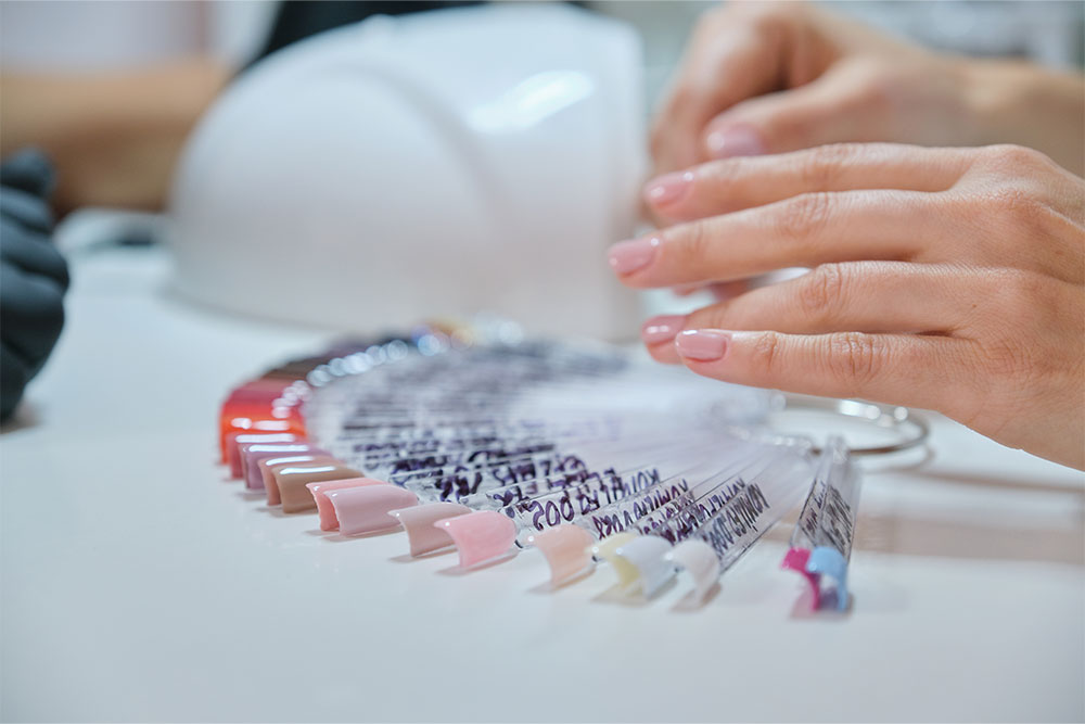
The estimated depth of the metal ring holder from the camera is 0.369m.
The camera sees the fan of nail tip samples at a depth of 0.315m.
